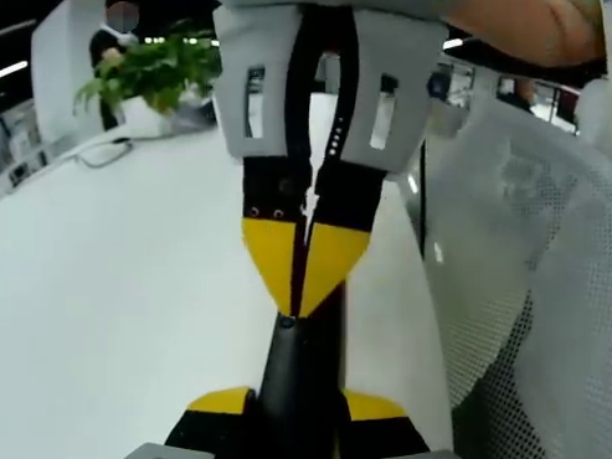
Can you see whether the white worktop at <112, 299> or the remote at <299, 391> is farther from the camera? the white worktop
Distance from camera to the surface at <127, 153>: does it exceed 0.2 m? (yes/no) yes
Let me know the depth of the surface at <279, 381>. 0.114 m
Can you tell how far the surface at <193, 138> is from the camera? 0.544 m
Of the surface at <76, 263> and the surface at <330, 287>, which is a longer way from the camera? the surface at <76, 263>
